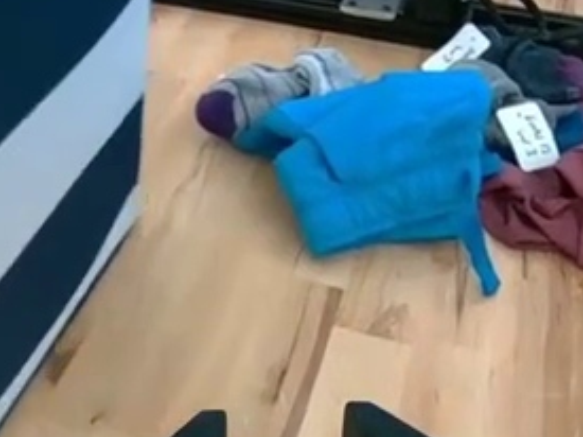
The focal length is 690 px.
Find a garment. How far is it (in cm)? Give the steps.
Location: (382, 164)
Edge pixels: (278, 182), (480, 182)
Size in the image = 480 - 278 = 202 px
True size ~ 12.5 cm
Distance from the camera = focal length * true size / size in the image = 690 * 12.5 / 202 = 42.7 cm
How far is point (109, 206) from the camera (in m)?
0.373
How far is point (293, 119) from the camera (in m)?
0.447
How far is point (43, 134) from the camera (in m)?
0.262
